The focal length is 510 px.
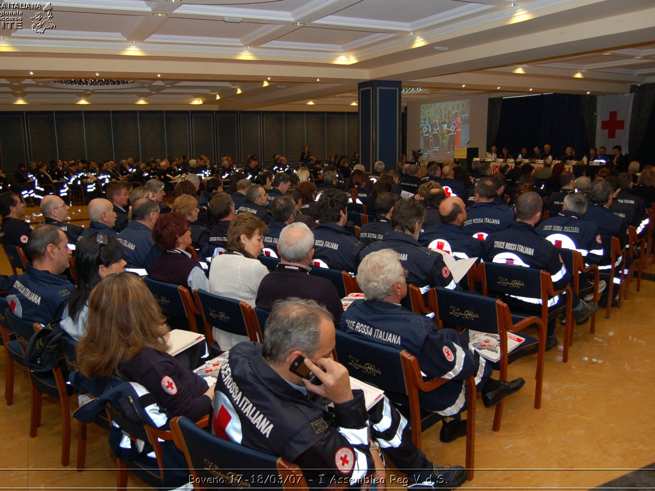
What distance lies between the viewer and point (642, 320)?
481 centimetres

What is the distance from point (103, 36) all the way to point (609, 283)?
7713 millimetres

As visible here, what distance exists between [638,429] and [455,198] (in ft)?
6.79

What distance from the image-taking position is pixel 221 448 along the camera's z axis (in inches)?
57.4

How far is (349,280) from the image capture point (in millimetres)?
3470

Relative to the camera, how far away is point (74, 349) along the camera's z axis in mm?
2380

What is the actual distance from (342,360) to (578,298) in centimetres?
262

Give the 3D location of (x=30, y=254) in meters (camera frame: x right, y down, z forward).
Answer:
(-1.74, 0.05, 2.96)

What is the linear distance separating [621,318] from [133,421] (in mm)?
4589

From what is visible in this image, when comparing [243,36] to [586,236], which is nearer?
[586,236]

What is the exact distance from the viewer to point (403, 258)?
3338 mm

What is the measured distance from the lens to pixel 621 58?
11.4 m

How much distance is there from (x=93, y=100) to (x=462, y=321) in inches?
729

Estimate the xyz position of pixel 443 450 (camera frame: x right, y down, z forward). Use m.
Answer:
(0.65, 1.14, 2.85)

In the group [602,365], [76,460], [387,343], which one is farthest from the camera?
[602,365]

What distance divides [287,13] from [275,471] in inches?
263

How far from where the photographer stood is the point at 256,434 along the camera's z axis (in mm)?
1543

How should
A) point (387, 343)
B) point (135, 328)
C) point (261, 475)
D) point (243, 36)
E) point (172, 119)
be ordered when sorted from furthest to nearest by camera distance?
point (172, 119) > point (243, 36) > point (387, 343) > point (135, 328) > point (261, 475)

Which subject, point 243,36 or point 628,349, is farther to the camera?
point 243,36

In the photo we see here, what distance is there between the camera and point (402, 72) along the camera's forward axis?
1023 cm

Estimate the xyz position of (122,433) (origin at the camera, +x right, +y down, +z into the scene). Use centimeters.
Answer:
(-88, 80, 217)

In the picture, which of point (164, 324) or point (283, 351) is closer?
point (283, 351)

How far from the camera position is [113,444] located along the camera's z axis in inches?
85.2
